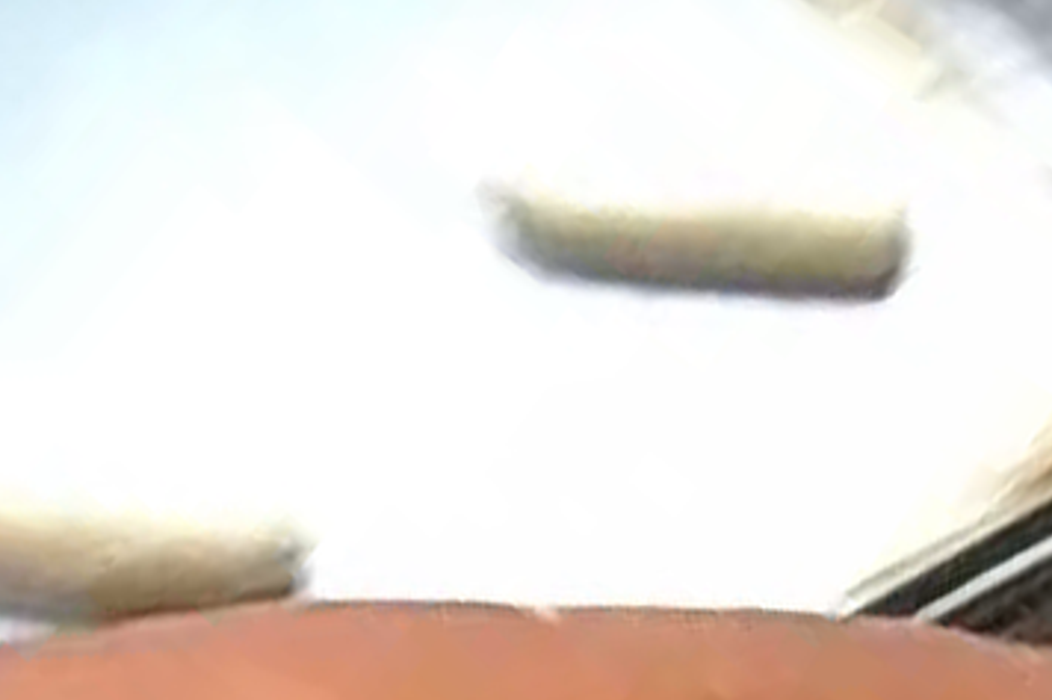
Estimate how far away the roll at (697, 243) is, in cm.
51.6
